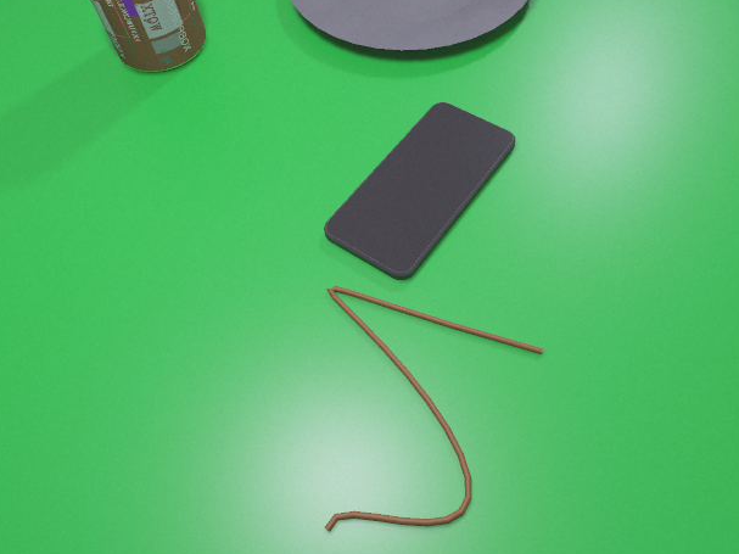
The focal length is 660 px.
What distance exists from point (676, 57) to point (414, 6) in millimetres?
217

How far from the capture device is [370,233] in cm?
43.8

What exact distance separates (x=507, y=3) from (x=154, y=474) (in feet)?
1.445

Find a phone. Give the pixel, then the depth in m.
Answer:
[419, 190], 0.453 m

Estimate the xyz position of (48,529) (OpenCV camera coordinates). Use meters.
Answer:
(-0.172, 0.135, 0.365)

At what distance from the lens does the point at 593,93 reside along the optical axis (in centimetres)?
49.8

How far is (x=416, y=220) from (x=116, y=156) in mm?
235

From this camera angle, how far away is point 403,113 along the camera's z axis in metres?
0.503

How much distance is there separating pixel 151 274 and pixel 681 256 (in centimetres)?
34.5

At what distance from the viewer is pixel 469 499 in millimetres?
349

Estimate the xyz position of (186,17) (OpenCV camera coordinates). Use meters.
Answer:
(-0.142, -0.203, 0.524)

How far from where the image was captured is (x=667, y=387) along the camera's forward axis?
0.374m

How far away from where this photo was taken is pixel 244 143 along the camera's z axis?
0.500 meters

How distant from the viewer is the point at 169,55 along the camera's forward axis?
53.3 centimetres

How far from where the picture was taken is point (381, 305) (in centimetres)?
41.5
